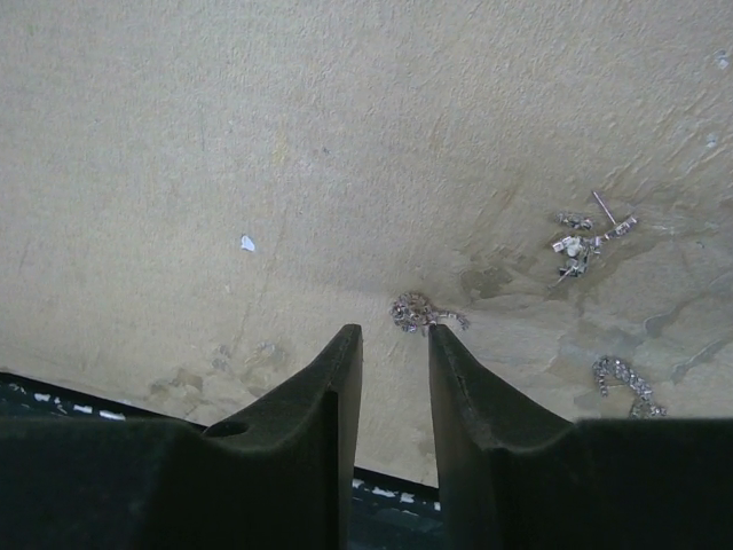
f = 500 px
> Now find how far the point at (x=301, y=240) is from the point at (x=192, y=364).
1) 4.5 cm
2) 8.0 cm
2) 8.0 cm
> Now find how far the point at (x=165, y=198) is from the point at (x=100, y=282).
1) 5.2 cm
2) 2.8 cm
1) 5.2 cm
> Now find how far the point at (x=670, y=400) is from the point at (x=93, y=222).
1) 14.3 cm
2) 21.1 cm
2) 21.1 cm
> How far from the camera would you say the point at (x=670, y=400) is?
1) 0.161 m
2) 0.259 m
1) 0.161 m
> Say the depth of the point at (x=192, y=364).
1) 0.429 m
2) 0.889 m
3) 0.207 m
3) 0.207 m
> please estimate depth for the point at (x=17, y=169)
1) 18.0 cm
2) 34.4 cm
1) 18.0 cm
